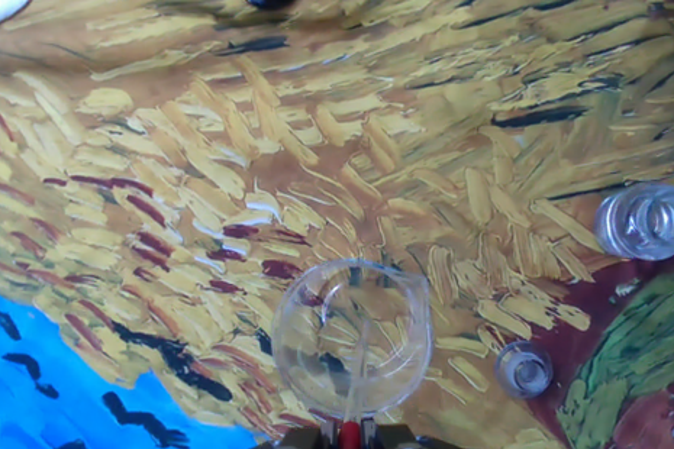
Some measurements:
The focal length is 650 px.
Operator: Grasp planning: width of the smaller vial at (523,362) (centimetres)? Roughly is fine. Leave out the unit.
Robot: 4
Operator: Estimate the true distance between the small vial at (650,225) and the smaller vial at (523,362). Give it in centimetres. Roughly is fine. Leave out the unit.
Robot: 12
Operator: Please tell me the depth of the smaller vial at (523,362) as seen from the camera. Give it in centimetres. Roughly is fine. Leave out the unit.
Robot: 44
